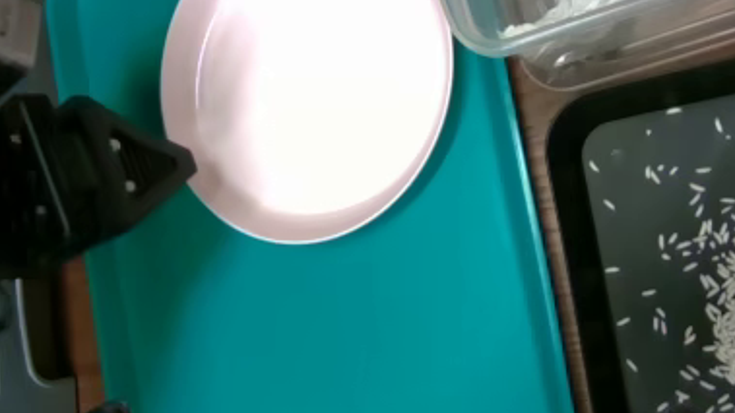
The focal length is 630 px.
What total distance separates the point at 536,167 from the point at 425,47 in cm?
8.6

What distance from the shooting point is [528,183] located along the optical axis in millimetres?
302

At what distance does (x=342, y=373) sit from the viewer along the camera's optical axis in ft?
1.186

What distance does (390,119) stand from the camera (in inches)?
13.38

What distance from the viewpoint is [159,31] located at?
1.376ft

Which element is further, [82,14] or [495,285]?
[82,14]

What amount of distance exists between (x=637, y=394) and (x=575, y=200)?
96mm

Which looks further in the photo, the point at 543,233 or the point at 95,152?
the point at 543,233

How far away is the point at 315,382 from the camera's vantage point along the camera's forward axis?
0.370 m

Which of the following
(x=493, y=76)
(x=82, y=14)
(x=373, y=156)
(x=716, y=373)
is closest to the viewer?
(x=716, y=373)

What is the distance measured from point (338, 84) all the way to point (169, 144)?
97 mm

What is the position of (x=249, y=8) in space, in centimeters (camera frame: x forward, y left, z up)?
(37.9, 7.0, 11.8)

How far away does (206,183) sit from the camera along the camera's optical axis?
1.275 ft

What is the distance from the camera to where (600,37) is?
0.817ft

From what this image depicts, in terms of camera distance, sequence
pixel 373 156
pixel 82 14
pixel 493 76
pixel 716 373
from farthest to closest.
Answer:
pixel 82 14, pixel 373 156, pixel 493 76, pixel 716 373

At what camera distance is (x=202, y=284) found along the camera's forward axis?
406 millimetres

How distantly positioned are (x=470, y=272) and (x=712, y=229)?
0.116 m

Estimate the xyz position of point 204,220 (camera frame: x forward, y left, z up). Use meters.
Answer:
(0.405, 0.103, -0.009)

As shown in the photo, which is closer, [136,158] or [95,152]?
[95,152]

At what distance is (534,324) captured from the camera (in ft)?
1.022

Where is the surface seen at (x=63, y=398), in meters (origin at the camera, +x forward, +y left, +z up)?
(0.451, 0.214, -0.136)

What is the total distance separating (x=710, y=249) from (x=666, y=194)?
31 mm

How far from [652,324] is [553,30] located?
0.156 metres
